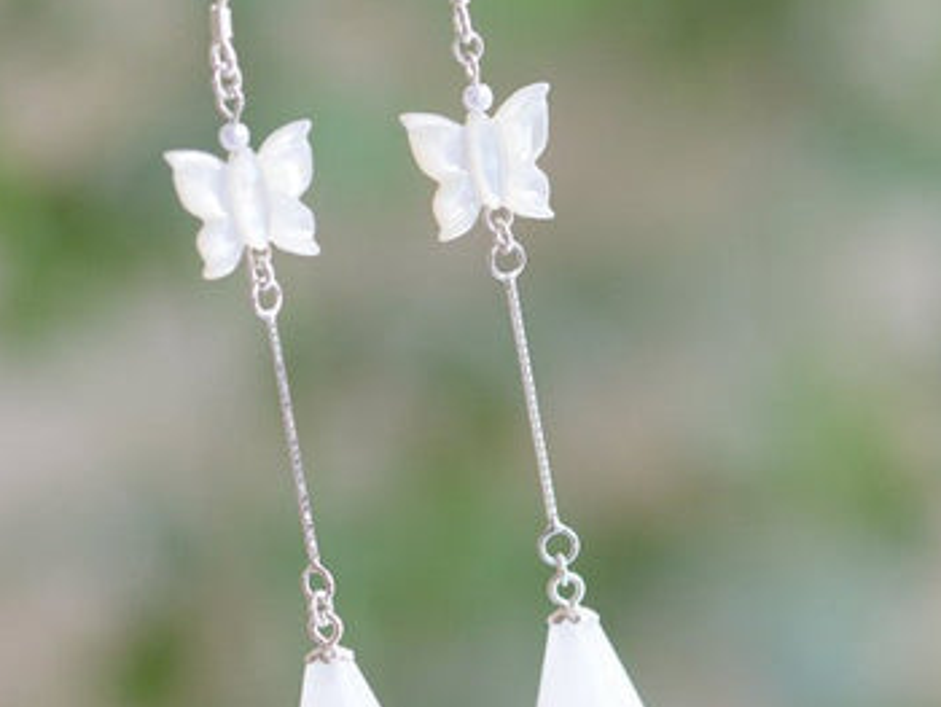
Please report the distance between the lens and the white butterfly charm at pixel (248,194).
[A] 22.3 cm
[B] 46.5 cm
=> [A] 22.3 cm
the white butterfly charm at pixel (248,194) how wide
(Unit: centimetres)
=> 1.1 cm.
